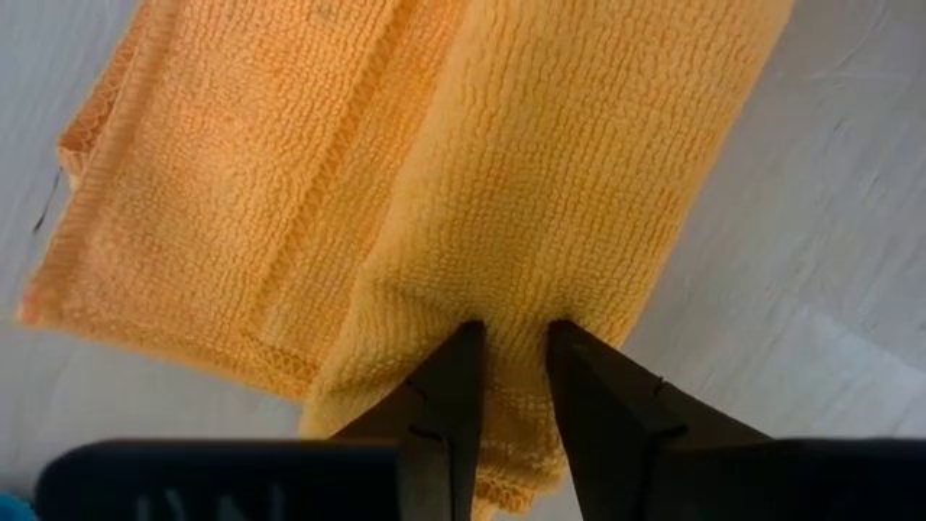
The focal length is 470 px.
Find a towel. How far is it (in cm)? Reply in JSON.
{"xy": [374, 171], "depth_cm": 11.0}
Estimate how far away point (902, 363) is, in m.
0.12
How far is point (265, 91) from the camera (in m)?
0.11
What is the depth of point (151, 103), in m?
0.11
